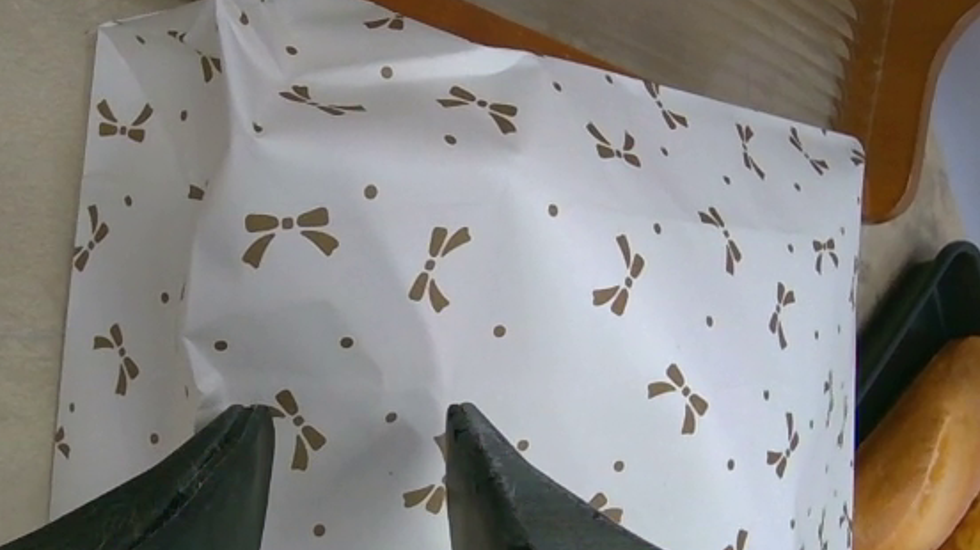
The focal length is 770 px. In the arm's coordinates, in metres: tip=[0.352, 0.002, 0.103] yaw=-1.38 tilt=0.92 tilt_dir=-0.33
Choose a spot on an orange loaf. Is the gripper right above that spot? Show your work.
Orange loaf: at (934, 446)
Going straight down, the gripper lands at: (356, 417)
Gap right in the picture: about 0.395 m
Gap up in the picture: about -0.077 m
Picture right, in the arm's axes = (cos(yaw), sin(yaw)) = (cos(-1.38), sin(-1.38)) = (0.190, -0.982)
Picture up, in the arm's axes = (-sin(yaw), cos(yaw)) = (0.982, 0.190)
Move = gap right * picture right + gap up * picture up = 0.395 * (0.190, -0.982) + (-0.077) * (0.982, 0.190) = (-0.001, -0.403) m
Target = tip + move = (0.352, 0.002) + (-0.001, -0.403) = (0.351, -0.401) m
Length of the move = sqrt((-0.001)^2 + (-0.403)^2) = 0.403 m
Lined up (within 0.02 m)? 0.403 >= 0.02, so no
